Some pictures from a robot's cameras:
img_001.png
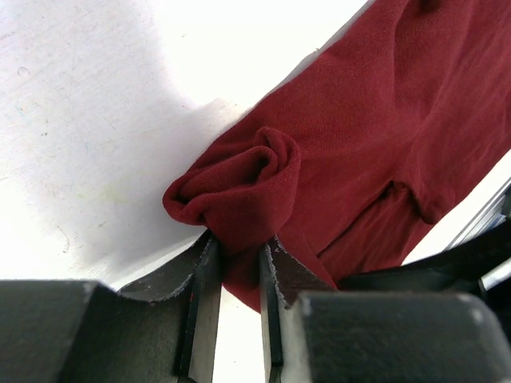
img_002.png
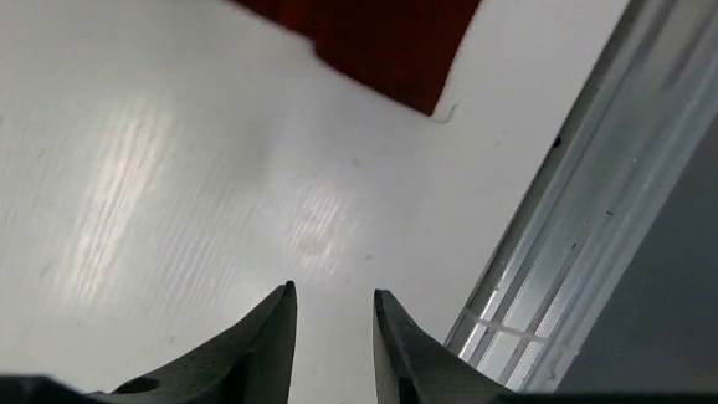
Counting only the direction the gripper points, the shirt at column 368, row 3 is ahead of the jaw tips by 17.3 centimeters.
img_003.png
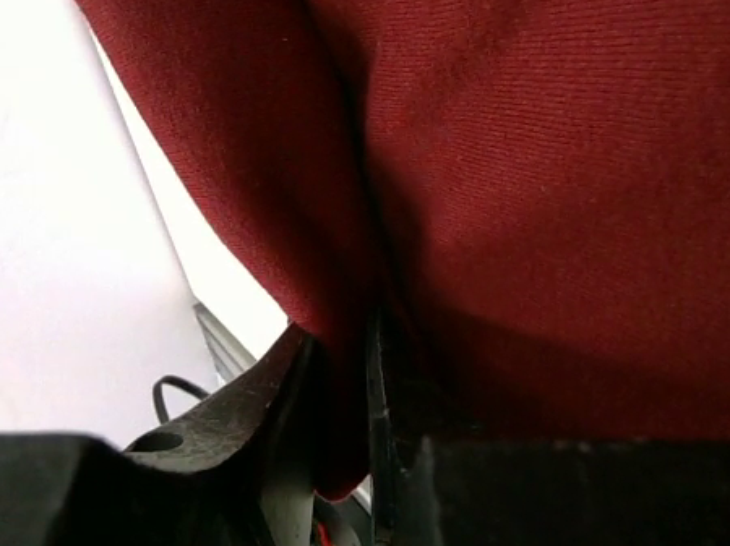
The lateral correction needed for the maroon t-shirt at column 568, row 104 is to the right.
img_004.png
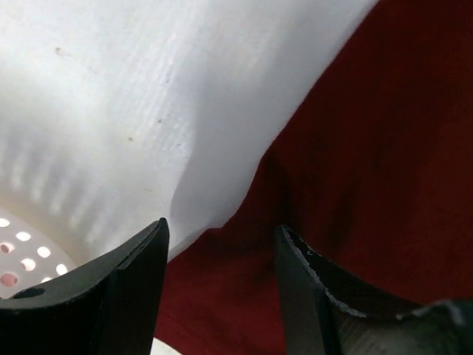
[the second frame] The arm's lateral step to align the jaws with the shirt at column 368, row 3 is 1.1 centimeters right.
